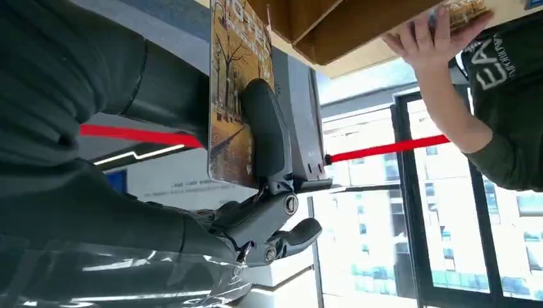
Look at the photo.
[INFO] depth of the surface at (340, 24): 0.244 m.
[INFO] the surface at (378, 51) depth from viewpoint: 0.553 m.
[INFO] direct distance the surface at (410, 89)–the surface at (340, 24): 3.167 m.
